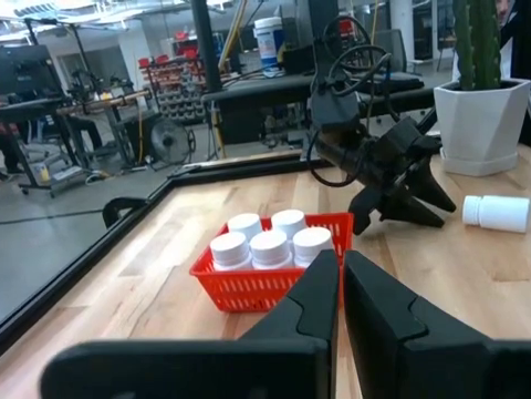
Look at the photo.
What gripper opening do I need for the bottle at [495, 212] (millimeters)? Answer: My estimate is 36 millimeters.
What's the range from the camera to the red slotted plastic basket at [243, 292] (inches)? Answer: That's 13.2 inches.
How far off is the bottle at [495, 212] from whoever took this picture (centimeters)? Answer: Depth: 39.3 centimeters.
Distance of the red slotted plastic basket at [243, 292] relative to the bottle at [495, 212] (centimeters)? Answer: Just about 28.2 centimeters.
